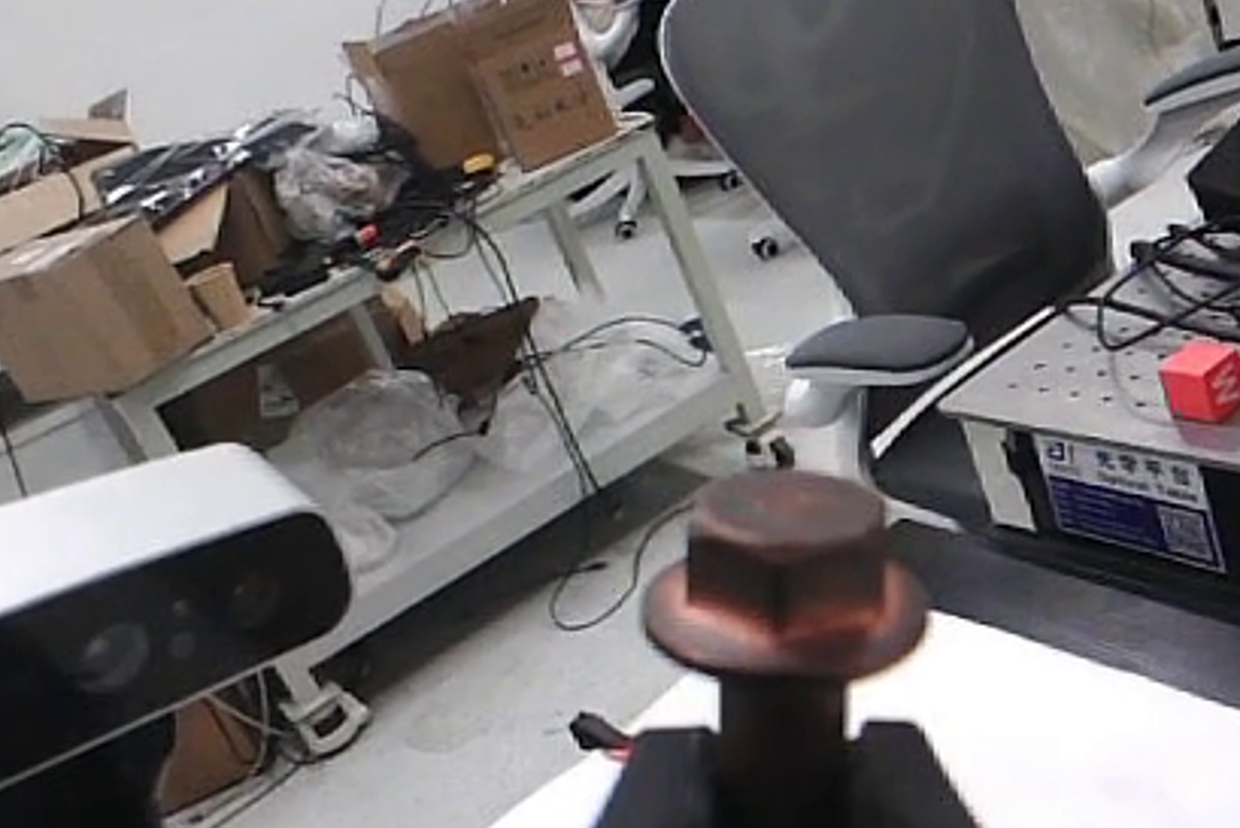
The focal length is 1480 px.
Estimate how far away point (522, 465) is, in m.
3.334
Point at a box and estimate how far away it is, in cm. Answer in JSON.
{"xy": [86, 310], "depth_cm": 250.3}
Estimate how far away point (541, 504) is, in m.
3.248
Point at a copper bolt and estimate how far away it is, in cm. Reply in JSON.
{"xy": [786, 605], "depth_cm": 10.0}
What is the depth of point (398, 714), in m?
2.888
